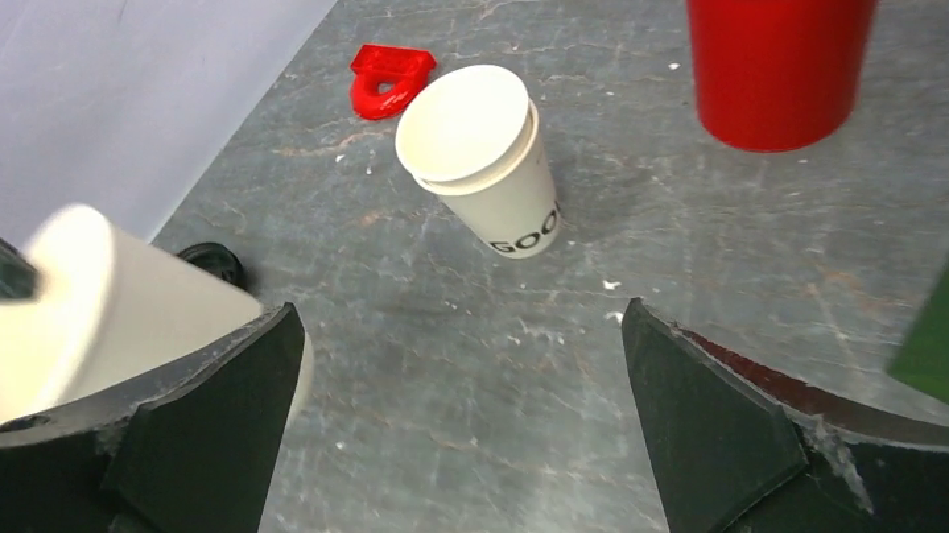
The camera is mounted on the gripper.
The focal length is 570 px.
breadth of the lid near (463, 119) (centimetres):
8.8
